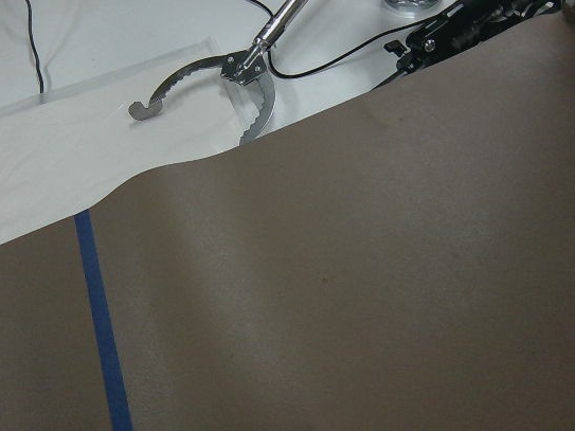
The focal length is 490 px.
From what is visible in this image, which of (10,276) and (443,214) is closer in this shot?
(443,214)

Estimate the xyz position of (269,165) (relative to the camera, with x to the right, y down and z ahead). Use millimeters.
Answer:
(-12, -32, 318)

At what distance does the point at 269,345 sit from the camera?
0.253m

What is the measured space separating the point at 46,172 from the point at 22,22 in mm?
298

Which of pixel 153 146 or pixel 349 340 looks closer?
pixel 349 340

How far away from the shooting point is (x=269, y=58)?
1.751ft

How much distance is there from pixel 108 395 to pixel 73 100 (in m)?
0.400

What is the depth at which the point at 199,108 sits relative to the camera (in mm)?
511

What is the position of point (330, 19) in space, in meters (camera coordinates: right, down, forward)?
(0.050, -0.226, 0.564)

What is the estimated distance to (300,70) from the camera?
52.4 centimetres

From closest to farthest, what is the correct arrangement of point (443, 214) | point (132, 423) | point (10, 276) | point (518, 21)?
point (132, 423)
point (443, 214)
point (10, 276)
point (518, 21)

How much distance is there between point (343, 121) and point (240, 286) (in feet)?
0.436

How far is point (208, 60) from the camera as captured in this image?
522 millimetres

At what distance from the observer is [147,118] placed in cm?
51.3

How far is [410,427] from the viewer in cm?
22.3

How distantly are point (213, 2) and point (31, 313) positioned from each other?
468 millimetres

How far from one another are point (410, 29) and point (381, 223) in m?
0.337

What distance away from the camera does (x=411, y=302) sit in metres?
0.254

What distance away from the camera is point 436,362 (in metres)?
0.236

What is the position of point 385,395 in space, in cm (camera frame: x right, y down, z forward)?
(4.6, 8.4, 23.2)

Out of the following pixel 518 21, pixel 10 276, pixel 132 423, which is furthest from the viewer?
pixel 518 21

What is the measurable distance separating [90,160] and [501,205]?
387 millimetres

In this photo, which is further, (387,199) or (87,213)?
(87,213)
